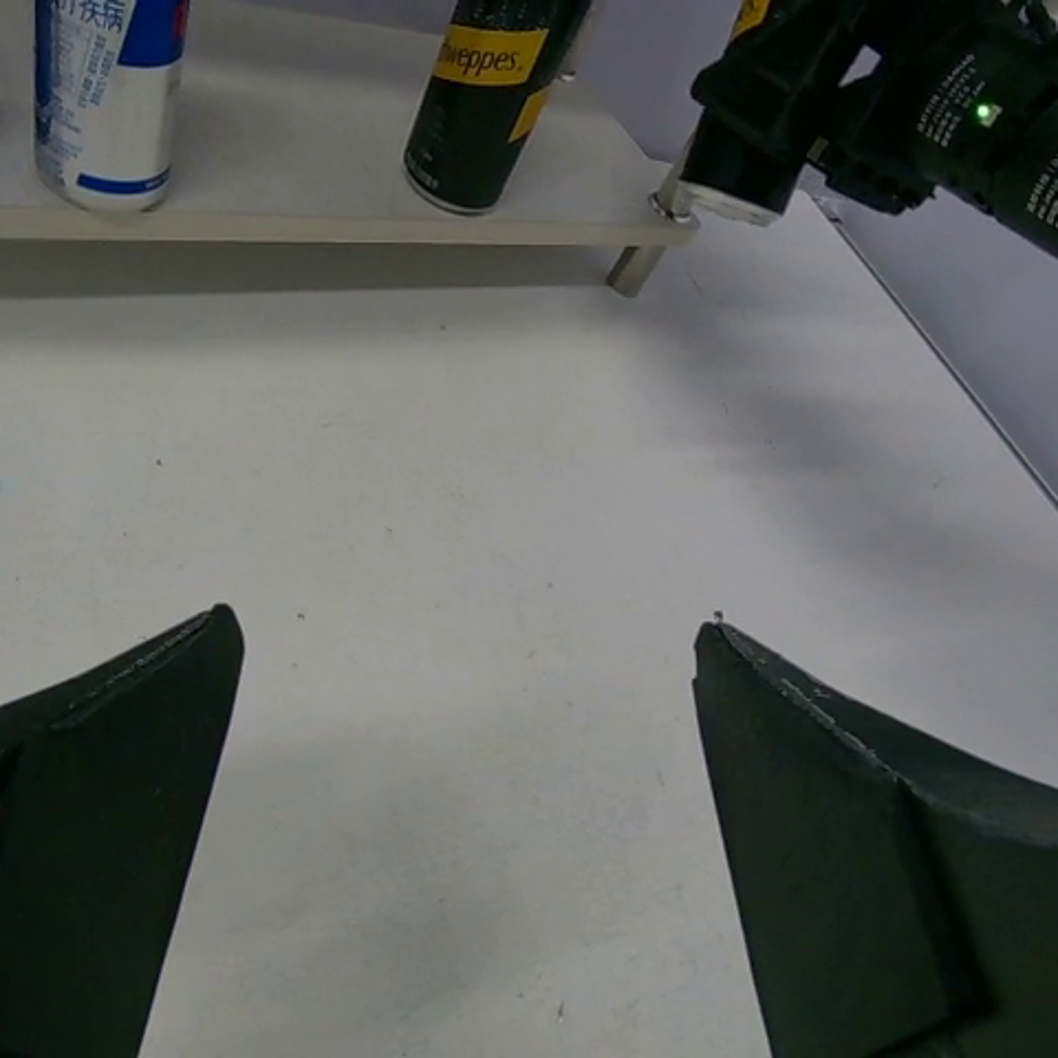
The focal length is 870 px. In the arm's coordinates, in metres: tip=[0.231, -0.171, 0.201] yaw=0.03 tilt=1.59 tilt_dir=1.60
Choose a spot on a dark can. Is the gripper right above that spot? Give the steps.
Dark can: pixel (505, 49)
Where the gripper would land: (256, 932)
Offset right in the image ≈ 0.016 m
Offset up in the image ≈ 0.335 m
Image right, in the arm's axes = (cos(yaw), sin(yaw)) = (cos(0.03), sin(0.03)) = (1.000, 0.030)
Image up, in the arm's axes = (-sin(yaw), cos(yaw)) = (-0.030, 1.000)
Move = offset right × image right + offset up × image up = 0.016 × (1.000, 0.030) + 0.335 × (-0.030, 1.000) = (0.006, 0.335) m
Target = tip + move = (0.231, -0.171) + (0.006, 0.335) = (0.237, 0.164) m
Length of the move = √(0.006² + 0.335²) = 0.335 m
Lined up (within 0.02 m)? 0.335 ≥ 0.02, so no
